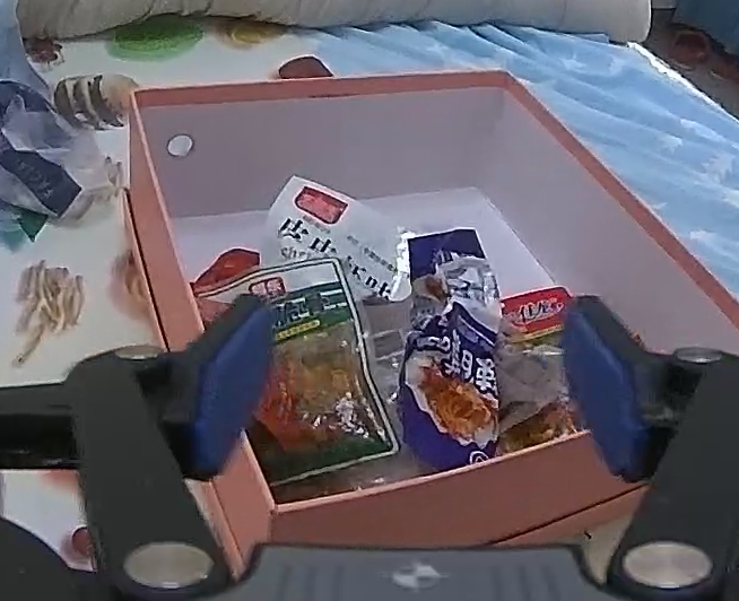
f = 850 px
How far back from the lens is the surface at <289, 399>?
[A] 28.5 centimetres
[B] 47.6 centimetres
B
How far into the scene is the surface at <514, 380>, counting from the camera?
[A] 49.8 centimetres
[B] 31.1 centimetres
A
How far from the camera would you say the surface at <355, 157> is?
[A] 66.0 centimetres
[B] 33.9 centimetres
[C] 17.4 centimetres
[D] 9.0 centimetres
A
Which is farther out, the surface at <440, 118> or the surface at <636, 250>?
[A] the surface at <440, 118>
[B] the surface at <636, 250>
A
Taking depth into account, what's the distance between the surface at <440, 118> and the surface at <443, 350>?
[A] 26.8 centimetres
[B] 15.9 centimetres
A
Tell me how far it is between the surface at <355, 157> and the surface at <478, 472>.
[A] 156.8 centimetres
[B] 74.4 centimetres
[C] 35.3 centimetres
C
